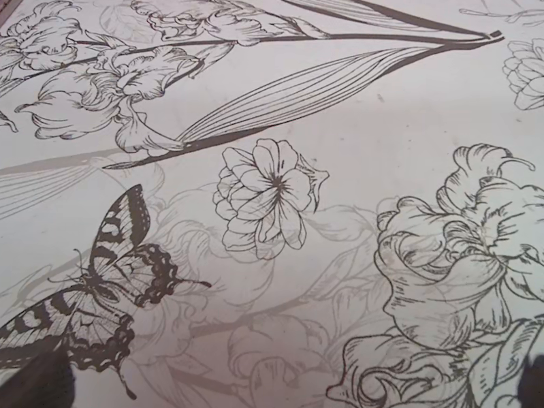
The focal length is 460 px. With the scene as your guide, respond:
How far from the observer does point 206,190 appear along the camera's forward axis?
229 mm

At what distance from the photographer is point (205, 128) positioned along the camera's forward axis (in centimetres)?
24.9

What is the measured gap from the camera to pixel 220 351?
0.189 meters

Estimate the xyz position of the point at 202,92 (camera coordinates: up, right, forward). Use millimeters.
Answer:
(62, -41, 265)

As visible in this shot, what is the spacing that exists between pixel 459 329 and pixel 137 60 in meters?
0.227

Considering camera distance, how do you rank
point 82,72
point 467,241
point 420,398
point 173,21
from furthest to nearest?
1. point 173,21
2. point 82,72
3. point 467,241
4. point 420,398

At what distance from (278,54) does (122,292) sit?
6.17 inches

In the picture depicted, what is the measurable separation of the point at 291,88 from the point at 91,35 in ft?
0.473

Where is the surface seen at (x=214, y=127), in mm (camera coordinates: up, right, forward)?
(40, -32, 249)

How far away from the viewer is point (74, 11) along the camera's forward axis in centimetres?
31.5

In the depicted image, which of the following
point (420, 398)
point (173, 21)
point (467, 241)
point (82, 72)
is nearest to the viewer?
point (420, 398)

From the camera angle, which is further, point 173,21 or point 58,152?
point 173,21

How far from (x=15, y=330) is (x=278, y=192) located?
12.0 cm

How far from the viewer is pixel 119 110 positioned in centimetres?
26.1

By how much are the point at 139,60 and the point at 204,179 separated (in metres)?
0.102

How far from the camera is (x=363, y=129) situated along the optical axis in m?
0.242

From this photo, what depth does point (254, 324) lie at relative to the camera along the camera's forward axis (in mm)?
194

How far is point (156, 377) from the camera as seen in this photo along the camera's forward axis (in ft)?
0.612

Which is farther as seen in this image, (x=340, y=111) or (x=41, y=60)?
(x=41, y=60)

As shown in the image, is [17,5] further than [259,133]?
Yes

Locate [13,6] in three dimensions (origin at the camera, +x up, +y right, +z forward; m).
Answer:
(0.144, -0.200, 0.345)

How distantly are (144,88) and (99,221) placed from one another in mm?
84

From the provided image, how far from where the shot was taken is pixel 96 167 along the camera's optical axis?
24.1cm
